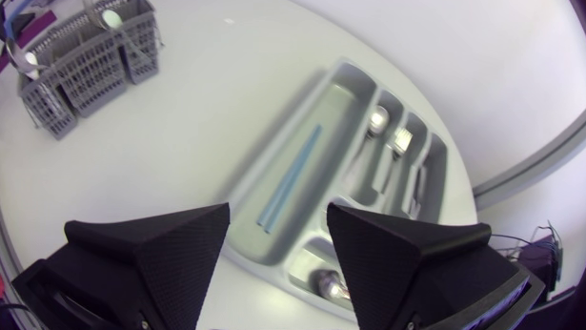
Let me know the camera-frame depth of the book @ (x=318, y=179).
I can't find the book in this picture.
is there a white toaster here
no
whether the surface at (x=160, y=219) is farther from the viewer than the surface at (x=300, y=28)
no
